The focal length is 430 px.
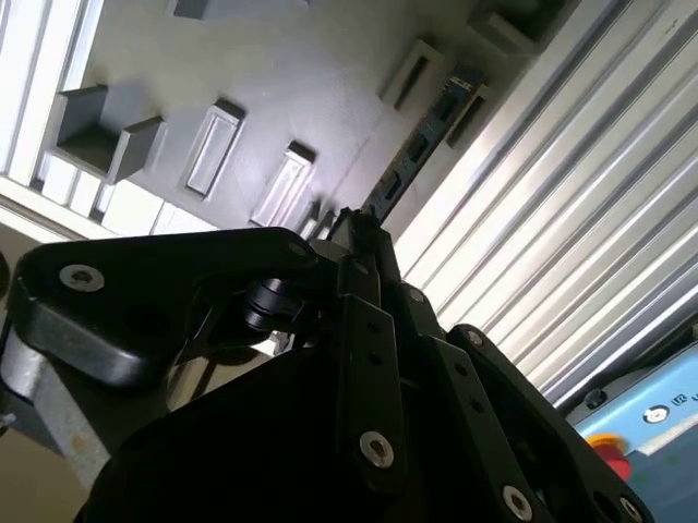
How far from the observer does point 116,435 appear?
0.061 meters

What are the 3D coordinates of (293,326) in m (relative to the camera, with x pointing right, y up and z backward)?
(-0.014, -0.016, -0.108)

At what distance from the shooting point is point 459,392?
82 millimetres

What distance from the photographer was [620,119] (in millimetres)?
249

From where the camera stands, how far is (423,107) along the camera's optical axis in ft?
0.796

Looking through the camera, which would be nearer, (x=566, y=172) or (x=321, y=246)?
(x=321, y=246)

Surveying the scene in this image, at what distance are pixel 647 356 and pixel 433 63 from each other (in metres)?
0.280

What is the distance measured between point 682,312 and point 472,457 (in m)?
0.329

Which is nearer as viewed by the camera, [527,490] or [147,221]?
[527,490]

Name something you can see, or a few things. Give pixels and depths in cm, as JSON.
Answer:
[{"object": "dark strip", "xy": [419, 157], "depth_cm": 15.3}]

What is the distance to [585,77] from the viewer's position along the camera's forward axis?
240mm

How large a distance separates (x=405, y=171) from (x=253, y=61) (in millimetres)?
131

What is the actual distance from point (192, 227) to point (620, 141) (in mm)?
273

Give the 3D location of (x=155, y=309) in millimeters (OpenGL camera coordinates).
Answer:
(-33, -8, -73)

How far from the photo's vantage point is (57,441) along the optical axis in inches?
2.65

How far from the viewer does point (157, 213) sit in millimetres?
285

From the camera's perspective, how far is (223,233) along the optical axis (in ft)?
0.327
